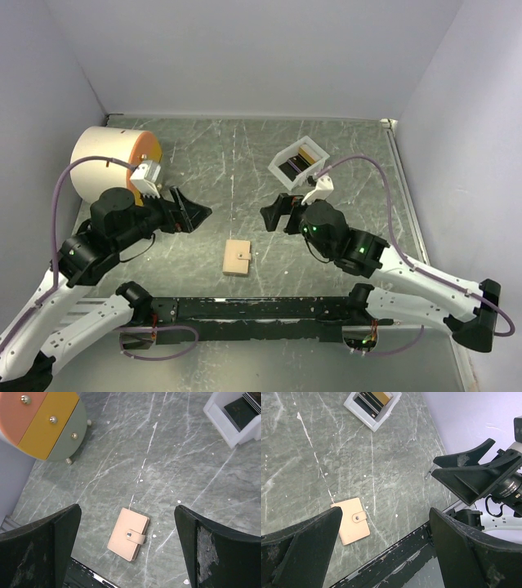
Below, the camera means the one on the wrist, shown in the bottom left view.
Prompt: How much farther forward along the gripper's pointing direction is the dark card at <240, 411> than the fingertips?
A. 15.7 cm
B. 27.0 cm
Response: B

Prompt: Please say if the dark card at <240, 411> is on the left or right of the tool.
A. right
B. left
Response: A

